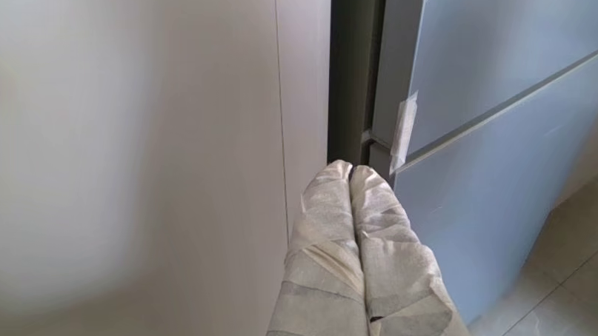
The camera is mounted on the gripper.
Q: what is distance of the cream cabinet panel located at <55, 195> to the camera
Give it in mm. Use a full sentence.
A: The camera is separated from the cream cabinet panel located at <55, 195> by 402 mm.
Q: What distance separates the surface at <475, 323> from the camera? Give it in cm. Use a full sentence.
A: The distance from the camera to the surface at <475, 323> is 126.7 cm.
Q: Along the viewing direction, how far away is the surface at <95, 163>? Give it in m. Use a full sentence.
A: The surface at <95, 163> has a depth from the camera of 0.409 m.
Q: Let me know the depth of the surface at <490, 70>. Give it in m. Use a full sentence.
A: Along the camera's viewing axis, the surface at <490, 70> is 0.582 m out.
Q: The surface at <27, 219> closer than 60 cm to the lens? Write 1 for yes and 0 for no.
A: 1
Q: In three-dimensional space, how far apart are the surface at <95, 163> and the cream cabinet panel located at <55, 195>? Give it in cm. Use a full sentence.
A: In the real scene, the surface at <95, 163> and the cream cabinet panel located at <55, 195> are separated by 4.2 cm, point to point.
